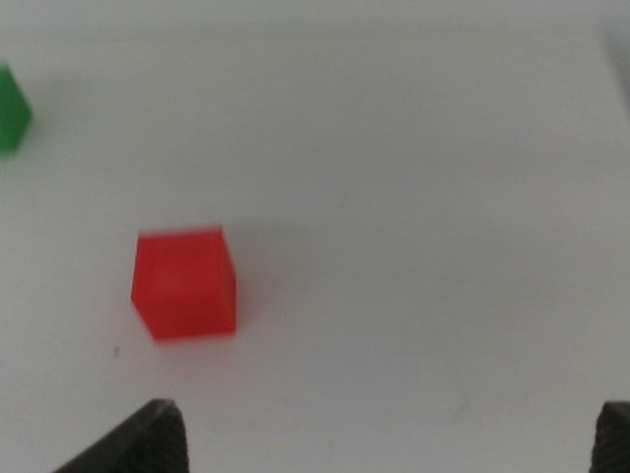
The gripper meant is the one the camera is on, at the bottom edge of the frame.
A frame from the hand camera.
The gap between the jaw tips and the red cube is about 29.4cm.
